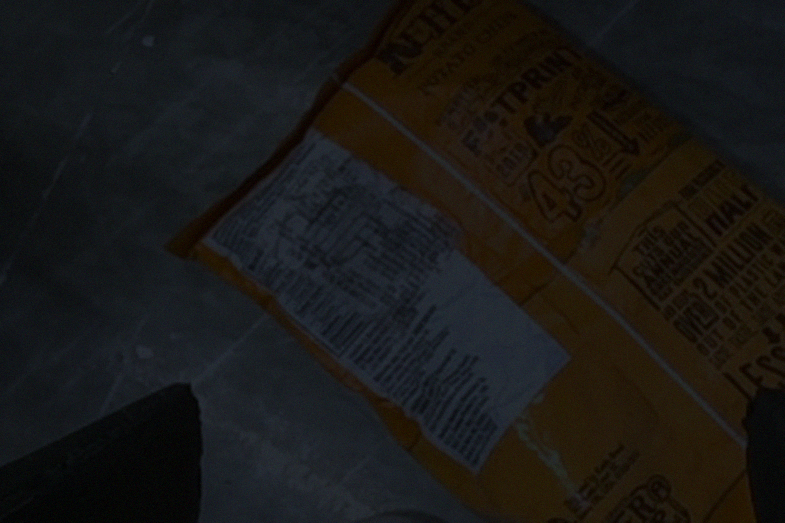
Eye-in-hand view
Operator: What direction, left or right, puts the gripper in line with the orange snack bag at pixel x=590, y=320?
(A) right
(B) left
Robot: A
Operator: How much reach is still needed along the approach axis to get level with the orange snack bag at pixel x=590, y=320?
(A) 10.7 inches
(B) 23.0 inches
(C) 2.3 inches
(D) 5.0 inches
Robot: D
